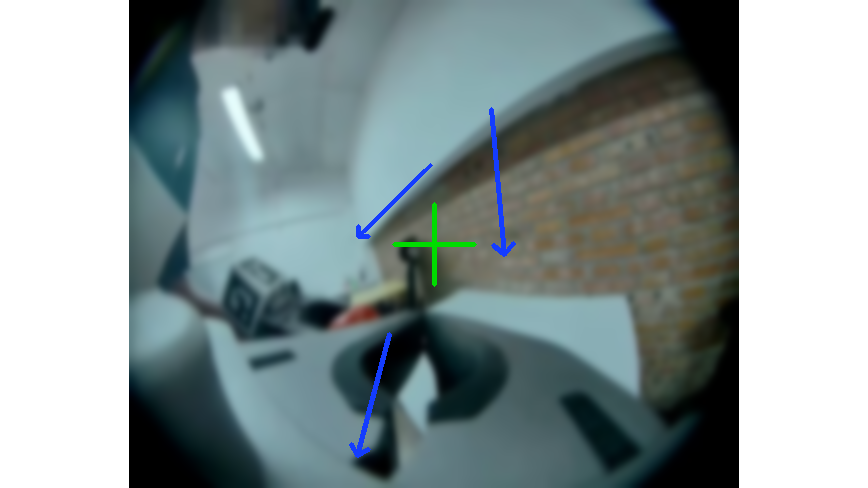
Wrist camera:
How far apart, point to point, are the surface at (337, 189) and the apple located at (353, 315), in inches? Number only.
110.1
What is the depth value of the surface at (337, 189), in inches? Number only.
86.6
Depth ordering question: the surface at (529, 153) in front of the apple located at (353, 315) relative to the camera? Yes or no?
no
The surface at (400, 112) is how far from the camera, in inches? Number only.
28.1
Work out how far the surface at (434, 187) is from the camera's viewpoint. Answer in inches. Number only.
33.5
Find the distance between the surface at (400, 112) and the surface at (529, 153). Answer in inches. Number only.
31.6
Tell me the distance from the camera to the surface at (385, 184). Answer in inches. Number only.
42.0
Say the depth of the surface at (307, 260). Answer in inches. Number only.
69.1
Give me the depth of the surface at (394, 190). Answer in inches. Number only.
38.3
